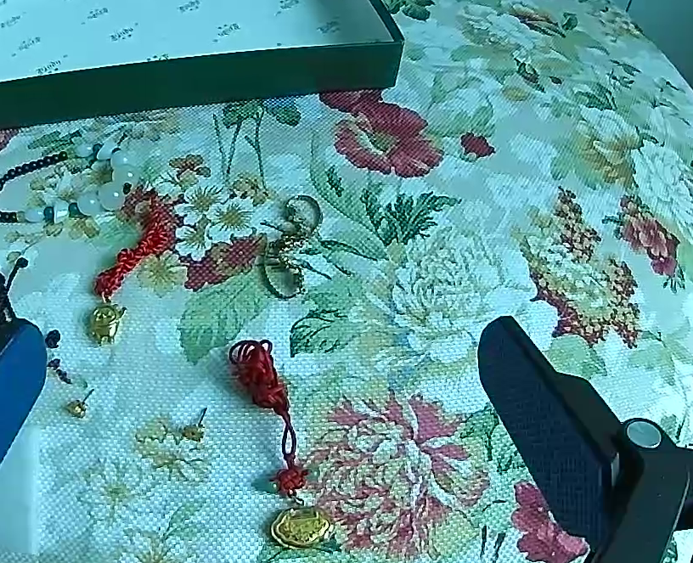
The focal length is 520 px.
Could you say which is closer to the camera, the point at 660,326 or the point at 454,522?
the point at 454,522

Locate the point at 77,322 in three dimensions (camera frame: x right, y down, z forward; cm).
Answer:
(-11.5, 2.2, 20.6)

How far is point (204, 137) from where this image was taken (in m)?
0.274

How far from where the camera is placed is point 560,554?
7.18 inches

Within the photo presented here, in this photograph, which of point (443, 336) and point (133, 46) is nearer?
point (443, 336)

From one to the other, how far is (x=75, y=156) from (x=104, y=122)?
0.100 feet

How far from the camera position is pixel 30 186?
23.8 cm

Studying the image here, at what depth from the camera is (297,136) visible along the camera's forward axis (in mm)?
283

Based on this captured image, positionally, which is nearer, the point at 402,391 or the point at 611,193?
the point at 402,391

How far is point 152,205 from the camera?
0.781 ft

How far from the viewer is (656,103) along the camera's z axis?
358mm

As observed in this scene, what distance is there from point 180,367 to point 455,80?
0.253 meters

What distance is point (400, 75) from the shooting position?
0.325 meters

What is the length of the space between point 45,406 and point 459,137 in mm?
259

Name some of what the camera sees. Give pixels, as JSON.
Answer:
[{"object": "gold ring clasp", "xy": [286, 250]}]

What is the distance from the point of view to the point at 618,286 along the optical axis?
0.844 ft

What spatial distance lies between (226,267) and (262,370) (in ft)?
0.197

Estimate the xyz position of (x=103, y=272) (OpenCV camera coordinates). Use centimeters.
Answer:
(-10.7, -0.1, 21.5)
